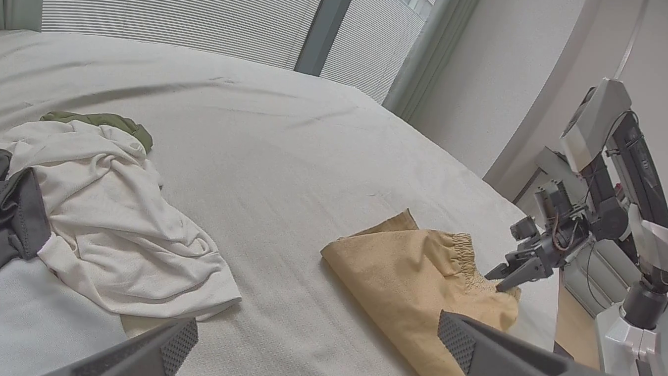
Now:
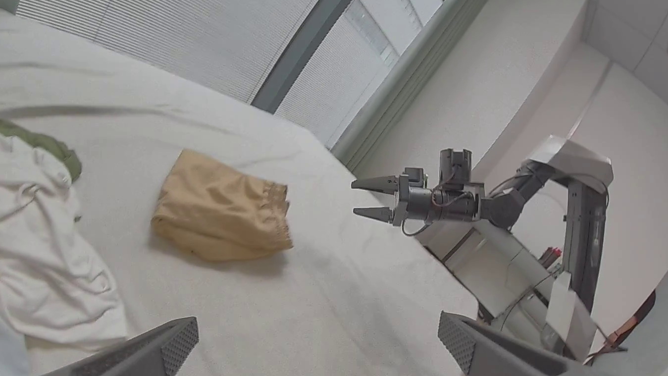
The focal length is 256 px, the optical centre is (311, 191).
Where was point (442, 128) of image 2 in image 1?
[493, 67]
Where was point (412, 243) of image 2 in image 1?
[485, 186]
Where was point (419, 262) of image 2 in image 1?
[496, 203]
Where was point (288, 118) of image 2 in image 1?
[334, 80]
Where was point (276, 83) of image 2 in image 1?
[314, 48]
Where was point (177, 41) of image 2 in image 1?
[209, 22]
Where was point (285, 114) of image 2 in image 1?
[330, 76]
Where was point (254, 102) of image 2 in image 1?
[296, 68]
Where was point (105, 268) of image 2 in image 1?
[201, 231]
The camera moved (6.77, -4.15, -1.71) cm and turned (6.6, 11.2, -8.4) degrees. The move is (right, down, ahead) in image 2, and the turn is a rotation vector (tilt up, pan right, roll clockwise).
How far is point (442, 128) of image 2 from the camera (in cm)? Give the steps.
Same point in image 1: (493, 67)
Lens distortion: too large to triangulate
Estimated depth ≈ 188.2 cm
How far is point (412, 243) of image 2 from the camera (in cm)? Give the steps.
Same point in image 1: (485, 186)
Lens distortion: too large to triangulate
Estimated depth ≈ 105.8 cm
